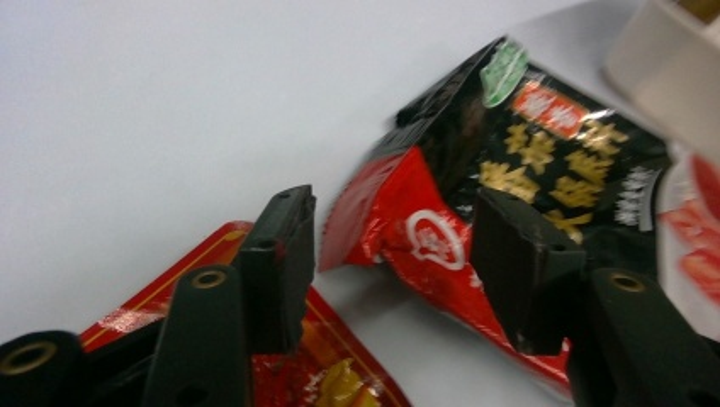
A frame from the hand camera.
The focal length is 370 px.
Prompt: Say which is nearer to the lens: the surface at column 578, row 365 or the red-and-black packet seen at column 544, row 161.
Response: surface at column 578, row 365

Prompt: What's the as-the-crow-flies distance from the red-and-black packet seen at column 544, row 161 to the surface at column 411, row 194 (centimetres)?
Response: 7.3

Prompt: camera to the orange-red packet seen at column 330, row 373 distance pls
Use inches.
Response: 4.4

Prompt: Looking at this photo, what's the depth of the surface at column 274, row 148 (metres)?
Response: 0.162

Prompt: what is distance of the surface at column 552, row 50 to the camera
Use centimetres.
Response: 23.5

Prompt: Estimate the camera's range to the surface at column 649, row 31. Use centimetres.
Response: 19.0

